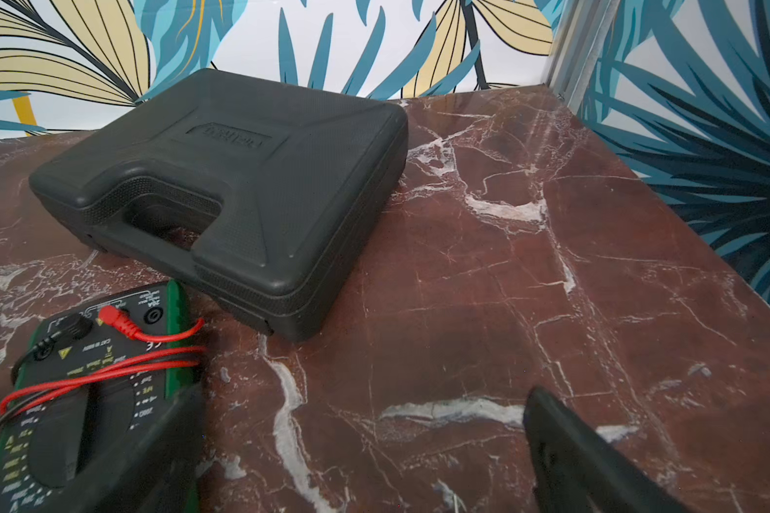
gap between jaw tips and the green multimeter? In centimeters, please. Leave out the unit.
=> 15.7
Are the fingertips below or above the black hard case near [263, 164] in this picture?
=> below
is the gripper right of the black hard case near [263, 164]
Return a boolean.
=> true
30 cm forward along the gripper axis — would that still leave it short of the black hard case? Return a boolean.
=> false
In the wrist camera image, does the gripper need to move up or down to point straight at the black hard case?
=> up
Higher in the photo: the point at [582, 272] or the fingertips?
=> the point at [582, 272]
